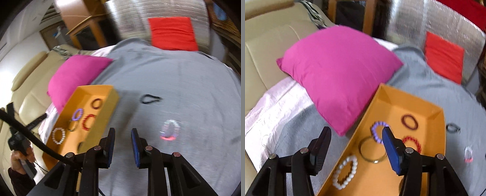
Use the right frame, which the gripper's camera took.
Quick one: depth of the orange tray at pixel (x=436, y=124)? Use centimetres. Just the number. 26.2
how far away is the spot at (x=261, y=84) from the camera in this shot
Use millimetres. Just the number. 264
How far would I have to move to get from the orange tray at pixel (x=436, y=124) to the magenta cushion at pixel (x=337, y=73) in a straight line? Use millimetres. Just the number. 298
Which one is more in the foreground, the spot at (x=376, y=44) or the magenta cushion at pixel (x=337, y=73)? magenta cushion at pixel (x=337, y=73)
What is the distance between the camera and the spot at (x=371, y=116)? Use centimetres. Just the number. 28.6
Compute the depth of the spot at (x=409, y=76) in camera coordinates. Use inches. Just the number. 20.0
